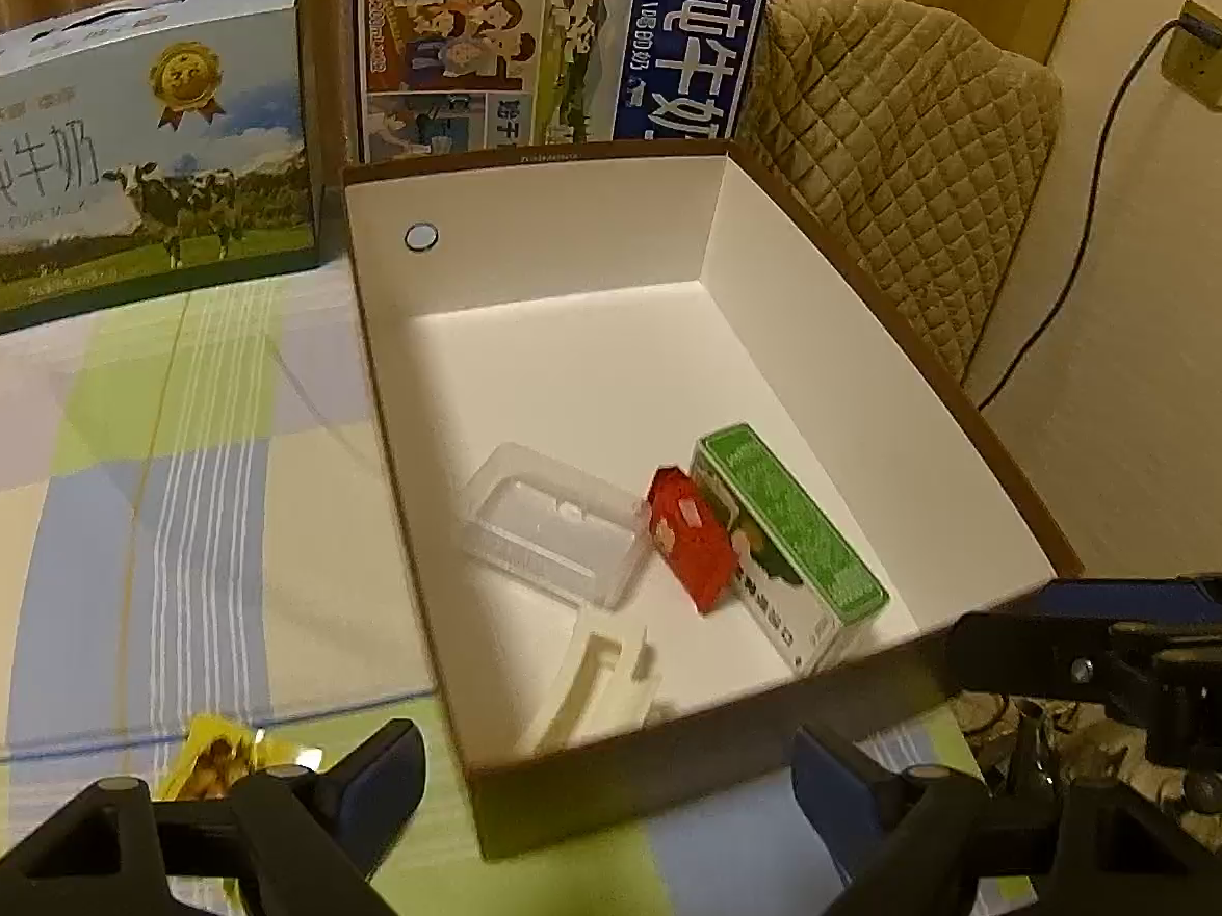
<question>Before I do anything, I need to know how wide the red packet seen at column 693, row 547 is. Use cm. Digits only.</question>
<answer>3.2</answer>
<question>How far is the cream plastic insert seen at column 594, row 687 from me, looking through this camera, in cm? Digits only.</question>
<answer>33.1</answer>
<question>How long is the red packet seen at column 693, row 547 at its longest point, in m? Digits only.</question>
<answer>0.066</answer>
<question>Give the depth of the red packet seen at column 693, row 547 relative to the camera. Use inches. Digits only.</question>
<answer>14.1</answer>
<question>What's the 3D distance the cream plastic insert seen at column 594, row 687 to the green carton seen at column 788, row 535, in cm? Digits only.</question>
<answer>10.8</answer>
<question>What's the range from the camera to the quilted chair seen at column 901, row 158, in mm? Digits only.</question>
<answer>635</answer>
